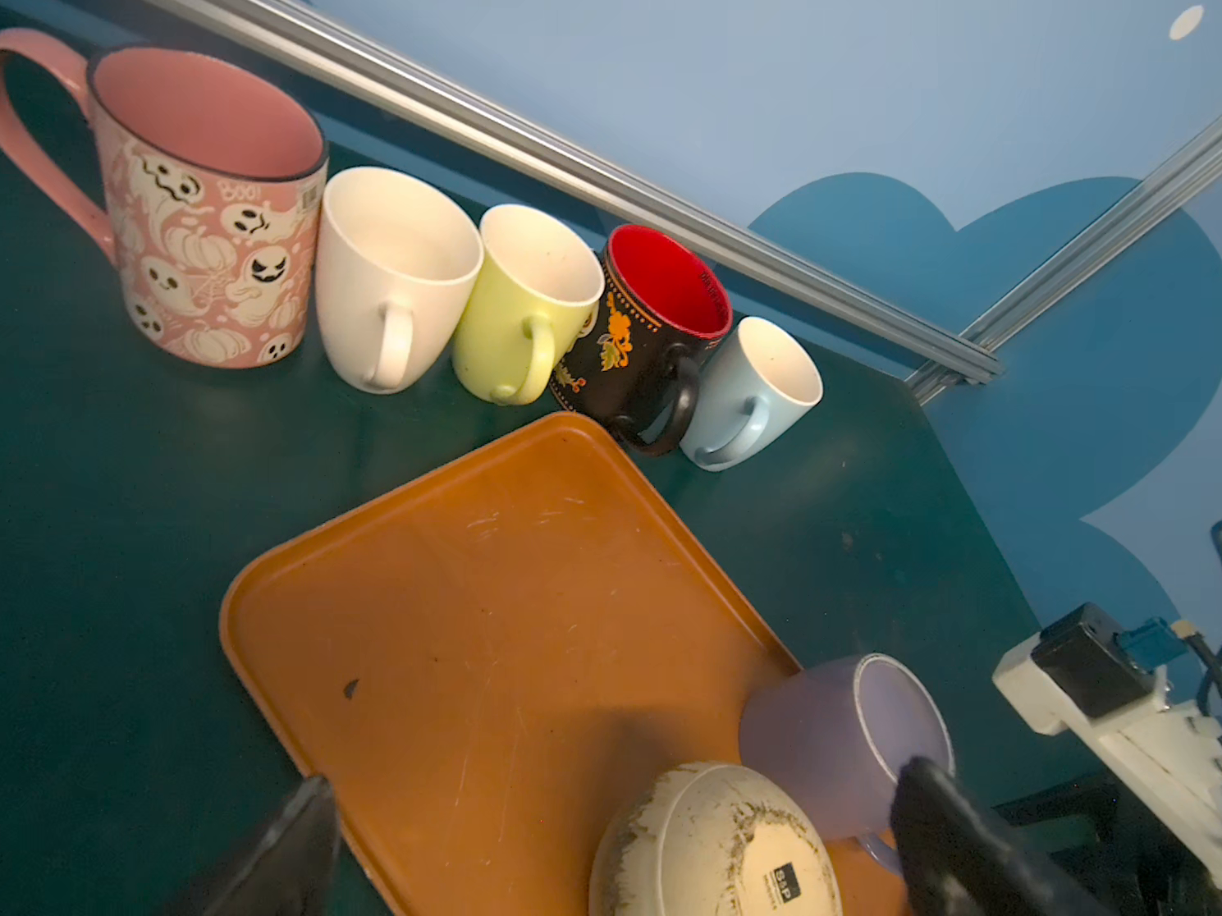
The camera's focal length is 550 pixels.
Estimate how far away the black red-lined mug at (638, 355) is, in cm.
40.0
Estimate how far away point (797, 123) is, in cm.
51.6
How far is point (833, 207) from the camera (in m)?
0.59
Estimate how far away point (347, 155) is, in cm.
45.2
